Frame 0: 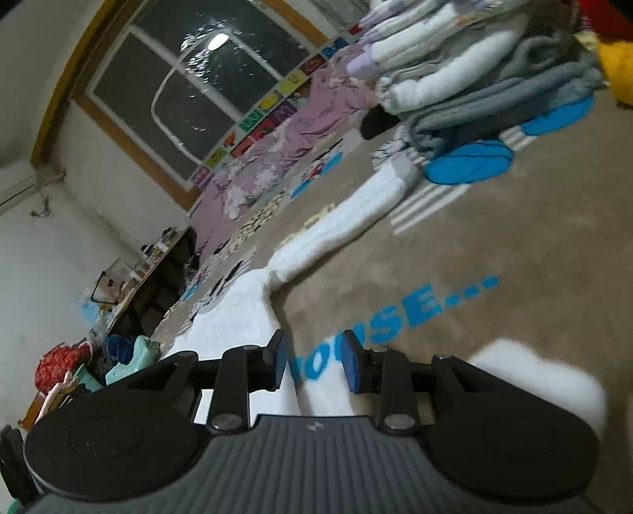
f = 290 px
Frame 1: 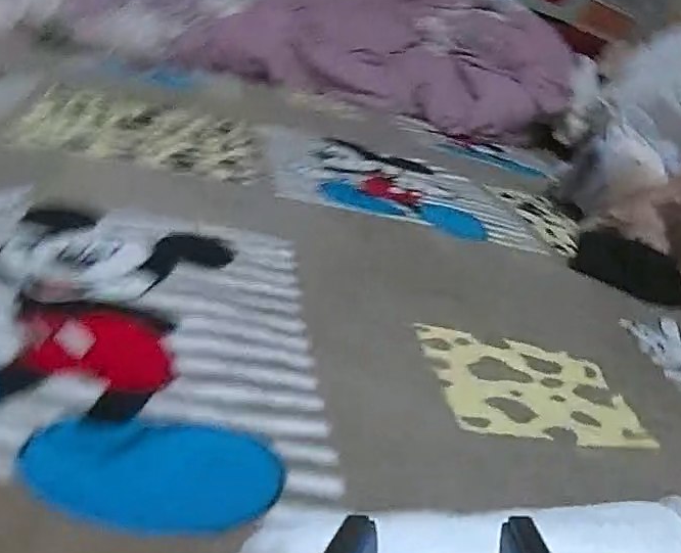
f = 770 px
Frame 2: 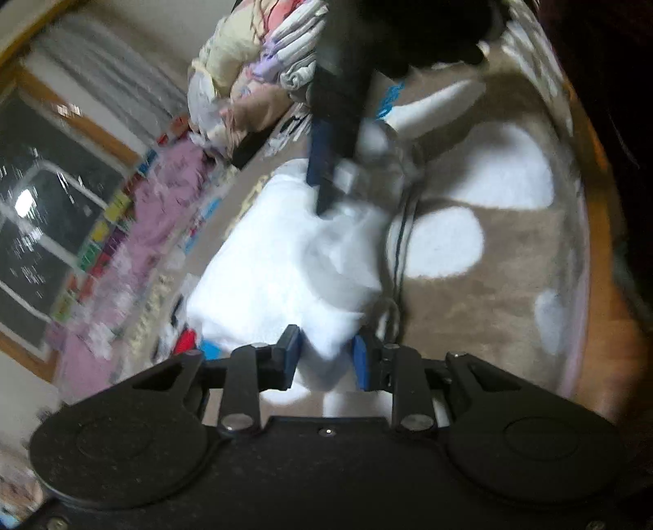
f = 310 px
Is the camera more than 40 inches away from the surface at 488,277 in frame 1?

nope

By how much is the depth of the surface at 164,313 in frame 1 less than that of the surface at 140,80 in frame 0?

43.5 inches

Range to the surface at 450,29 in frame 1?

62.0 inches

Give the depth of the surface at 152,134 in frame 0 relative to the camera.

70.0 inches

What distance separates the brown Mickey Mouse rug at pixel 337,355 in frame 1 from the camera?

17.9 inches

